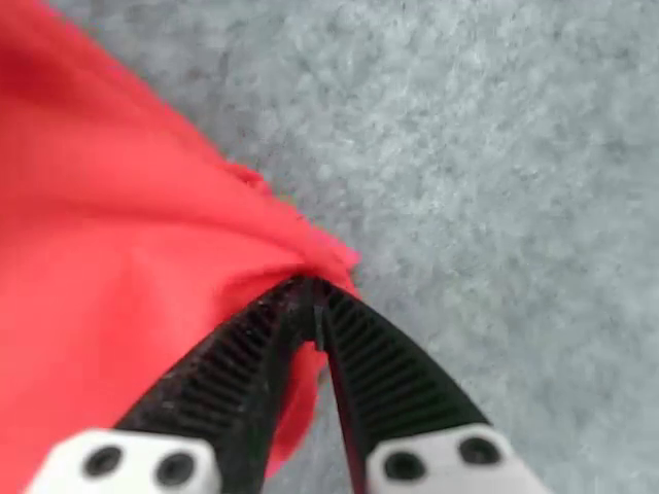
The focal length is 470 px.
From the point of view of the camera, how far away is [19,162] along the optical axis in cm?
11.4

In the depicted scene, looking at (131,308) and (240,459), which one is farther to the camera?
(131,308)

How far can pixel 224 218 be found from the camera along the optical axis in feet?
0.404

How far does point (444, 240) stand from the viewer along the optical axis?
14.5 cm

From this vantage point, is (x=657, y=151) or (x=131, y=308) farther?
(x=657, y=151)

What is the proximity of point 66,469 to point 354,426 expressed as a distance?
47 millimetres

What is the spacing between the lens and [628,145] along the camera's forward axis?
0.482ft

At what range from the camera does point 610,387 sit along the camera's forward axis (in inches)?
6.91

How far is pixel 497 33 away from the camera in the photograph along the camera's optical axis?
0.129m

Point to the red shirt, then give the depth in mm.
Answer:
[113, 247], 124 mm

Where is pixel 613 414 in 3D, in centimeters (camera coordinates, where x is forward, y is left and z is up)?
(18.0, -11.1, -6.7)

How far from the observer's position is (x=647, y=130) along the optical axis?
0.481 feet

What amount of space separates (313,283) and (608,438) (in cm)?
14.1

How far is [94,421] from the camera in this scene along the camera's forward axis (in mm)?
137

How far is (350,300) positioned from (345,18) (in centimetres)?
7.3

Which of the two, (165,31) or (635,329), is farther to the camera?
(635,329)

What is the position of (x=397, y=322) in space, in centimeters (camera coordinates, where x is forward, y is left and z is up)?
(15.1, -2.4, -2.7)
